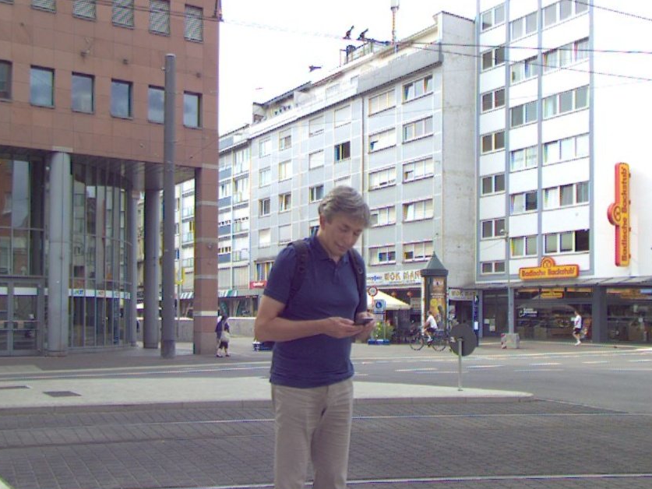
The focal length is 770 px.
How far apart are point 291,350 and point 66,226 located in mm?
25615

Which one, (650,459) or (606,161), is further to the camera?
(606,161)

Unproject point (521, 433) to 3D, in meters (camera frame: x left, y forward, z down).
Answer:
(-2.40, 9.48, 2.25)

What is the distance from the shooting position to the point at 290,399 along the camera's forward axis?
340 cm

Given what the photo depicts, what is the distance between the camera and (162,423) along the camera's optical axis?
10096 millimetres

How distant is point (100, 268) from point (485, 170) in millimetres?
32551

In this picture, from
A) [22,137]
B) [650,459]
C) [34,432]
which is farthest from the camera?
[22,137]

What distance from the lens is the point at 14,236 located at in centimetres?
2847

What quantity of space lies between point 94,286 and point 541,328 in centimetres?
3621

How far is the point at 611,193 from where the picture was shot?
44.7 metres

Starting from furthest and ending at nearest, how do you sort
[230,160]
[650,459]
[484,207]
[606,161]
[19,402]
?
[230,160] > [484,207] > [606,161] > [19,402] > [650,459]

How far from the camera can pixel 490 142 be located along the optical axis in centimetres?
5427

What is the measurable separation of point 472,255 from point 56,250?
3496 cm

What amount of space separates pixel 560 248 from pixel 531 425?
40211 millimetres

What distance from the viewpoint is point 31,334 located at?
86.0 feet

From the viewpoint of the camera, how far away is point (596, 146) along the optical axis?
4698 centimetres

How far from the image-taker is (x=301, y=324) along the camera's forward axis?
343 cm

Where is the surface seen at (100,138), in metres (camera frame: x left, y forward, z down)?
(7.96, 26.87, -3.55)

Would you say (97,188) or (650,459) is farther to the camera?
(97,188)

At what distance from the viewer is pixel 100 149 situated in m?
26.9

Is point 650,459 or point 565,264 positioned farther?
point 565,264

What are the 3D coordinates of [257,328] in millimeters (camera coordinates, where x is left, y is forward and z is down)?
(312, 3435, 365)

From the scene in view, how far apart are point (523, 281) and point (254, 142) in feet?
109
